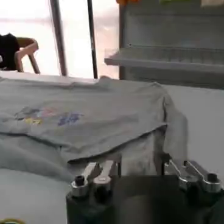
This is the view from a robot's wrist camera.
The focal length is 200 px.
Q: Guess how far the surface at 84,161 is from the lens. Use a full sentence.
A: The camera sees the surface at 84,161 at a depth of 284 mm.
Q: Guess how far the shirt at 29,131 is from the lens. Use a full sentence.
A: The camera sees the shirt at 29,131 at a depth of 362 mm.
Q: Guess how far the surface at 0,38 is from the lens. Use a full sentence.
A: The camera sees the surface at 0,38 at a depth of 1843 mm.
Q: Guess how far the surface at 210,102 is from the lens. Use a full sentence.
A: The camera sees the surface at 210,102 at a depth of 436 mm.
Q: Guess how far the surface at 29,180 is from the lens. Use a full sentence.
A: The camera sees the surface at 29,180 at a depth of 260 mm.
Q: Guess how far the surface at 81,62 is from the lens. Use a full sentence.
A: The camera sees the surface at 81,62 at a depth of 1929 mm.
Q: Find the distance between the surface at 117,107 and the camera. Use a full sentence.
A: The surface at 117,107 appears at a camera distance of 432 mm.
